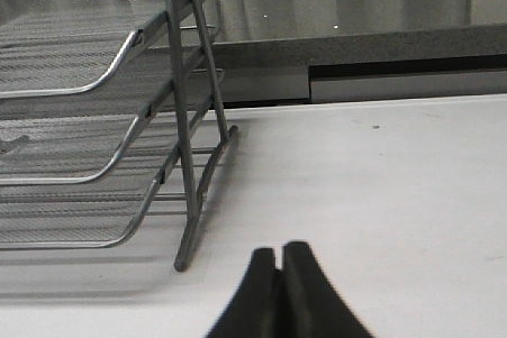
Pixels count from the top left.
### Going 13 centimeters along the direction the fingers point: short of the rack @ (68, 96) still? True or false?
True.

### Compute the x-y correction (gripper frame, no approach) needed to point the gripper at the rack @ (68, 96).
14.5 centimeters to the left, 3.5 centimeters down.

